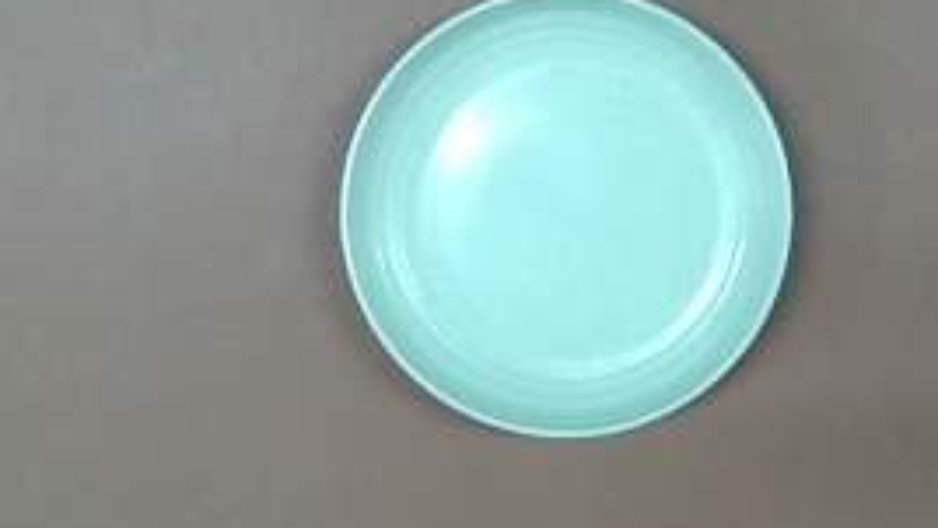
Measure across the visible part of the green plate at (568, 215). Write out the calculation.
Real span ≈ 20.1 cm
Edges: (341, 213), (792, 213)
Span in the image = 792 - 341 = 451 px
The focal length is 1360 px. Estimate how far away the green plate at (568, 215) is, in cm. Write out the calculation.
Distance from the camera = focal length * real span / span in the image = 1360 * 20.1 / 451 = 60.6 cm
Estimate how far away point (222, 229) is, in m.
0.634
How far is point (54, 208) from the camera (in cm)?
63.5
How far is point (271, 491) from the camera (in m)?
0.644
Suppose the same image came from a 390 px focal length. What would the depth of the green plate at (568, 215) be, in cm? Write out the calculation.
Distance from the camera = focal length * real span / span in the image = 390 * 20.1 / 451 = 17.4 cm
